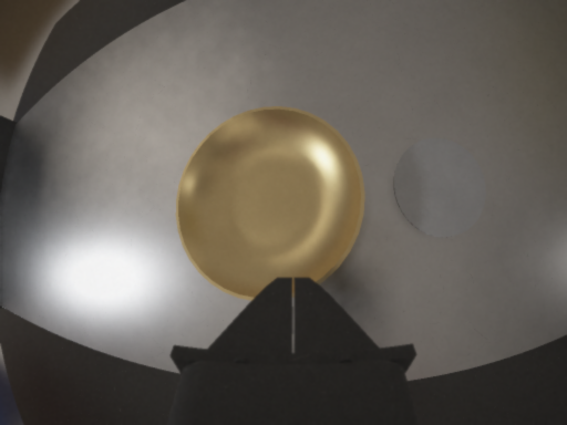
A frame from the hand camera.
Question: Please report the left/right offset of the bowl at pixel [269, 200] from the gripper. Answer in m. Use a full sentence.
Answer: Relative to the jaws, the side-to-side position of the bowl is 0.020 metres to the left.

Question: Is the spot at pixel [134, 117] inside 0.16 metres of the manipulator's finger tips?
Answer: no

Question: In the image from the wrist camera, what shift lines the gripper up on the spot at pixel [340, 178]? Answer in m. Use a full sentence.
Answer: The in-plane displacement between the gripper axis and the spot at pixel [340, 178] amounts to 0.039 metres to the right and 0.019 metres up.

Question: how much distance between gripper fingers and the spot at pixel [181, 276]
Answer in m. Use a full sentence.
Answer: The distance separating the spot at pixel [181, 276] from the fingertips is 0.166 metres.

